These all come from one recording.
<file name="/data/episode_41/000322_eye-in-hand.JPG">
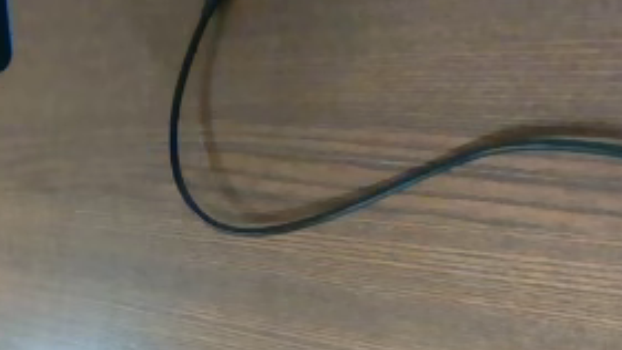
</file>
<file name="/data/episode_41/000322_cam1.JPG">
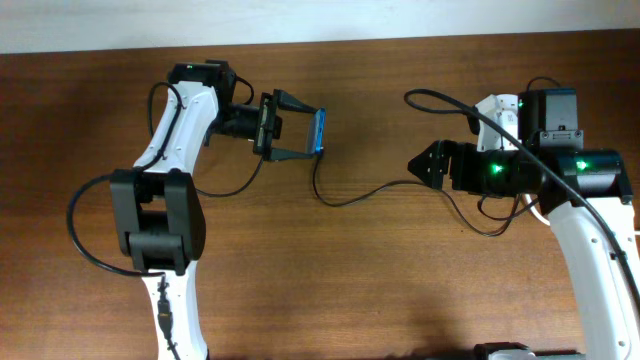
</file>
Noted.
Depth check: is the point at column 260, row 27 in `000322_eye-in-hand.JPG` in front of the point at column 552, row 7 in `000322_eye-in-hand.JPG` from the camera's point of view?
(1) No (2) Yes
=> (1)
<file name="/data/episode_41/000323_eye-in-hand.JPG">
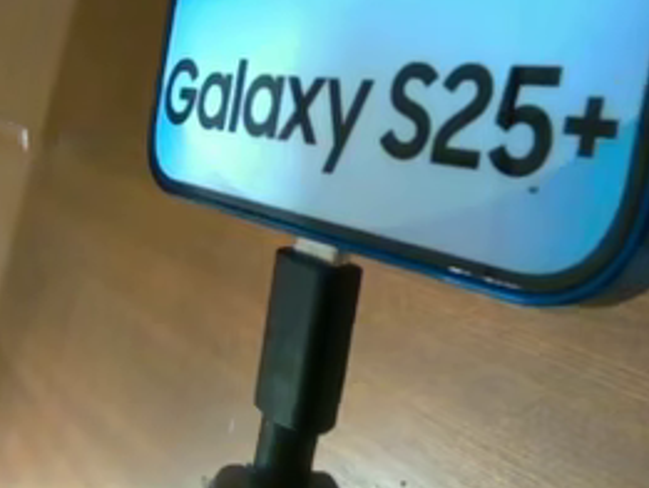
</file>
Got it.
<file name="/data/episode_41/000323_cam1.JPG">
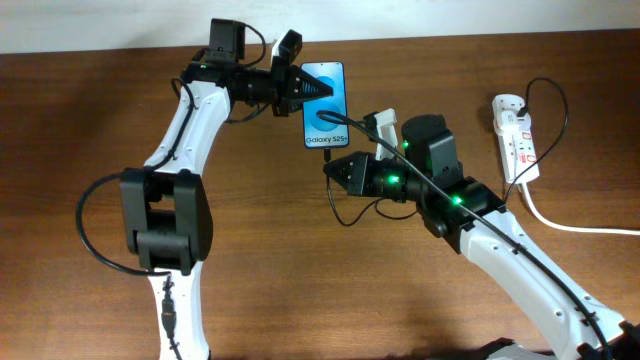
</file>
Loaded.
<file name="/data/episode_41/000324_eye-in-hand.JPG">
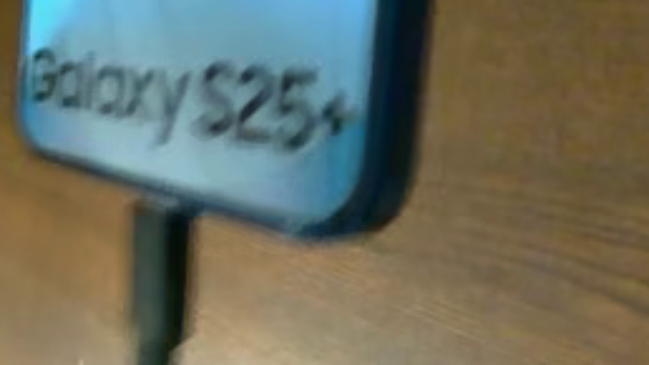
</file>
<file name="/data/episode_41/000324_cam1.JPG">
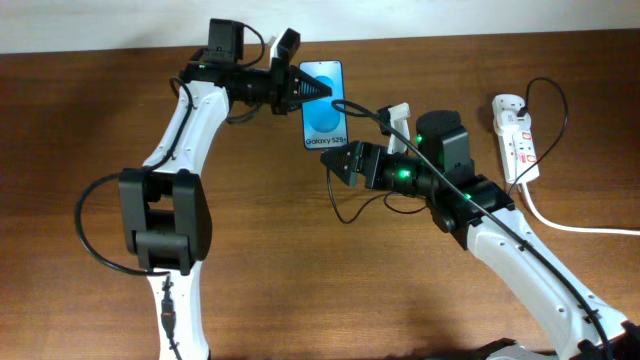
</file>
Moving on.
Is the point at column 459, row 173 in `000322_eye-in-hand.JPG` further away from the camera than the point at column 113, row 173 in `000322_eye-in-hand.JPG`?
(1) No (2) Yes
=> (1)
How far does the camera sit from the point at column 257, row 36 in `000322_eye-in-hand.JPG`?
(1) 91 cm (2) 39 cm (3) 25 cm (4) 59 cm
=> (2)
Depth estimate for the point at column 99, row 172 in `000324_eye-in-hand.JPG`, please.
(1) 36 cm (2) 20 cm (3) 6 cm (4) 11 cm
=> (4)
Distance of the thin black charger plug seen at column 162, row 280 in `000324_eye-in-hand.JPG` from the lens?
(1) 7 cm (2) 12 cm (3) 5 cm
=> (2)
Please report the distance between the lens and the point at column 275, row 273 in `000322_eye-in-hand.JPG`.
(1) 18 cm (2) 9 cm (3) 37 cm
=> (3)
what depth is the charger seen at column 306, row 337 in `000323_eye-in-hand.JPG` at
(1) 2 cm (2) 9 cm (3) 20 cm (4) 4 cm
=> (2)
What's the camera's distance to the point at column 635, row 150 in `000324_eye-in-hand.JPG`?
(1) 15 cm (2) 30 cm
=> (2)
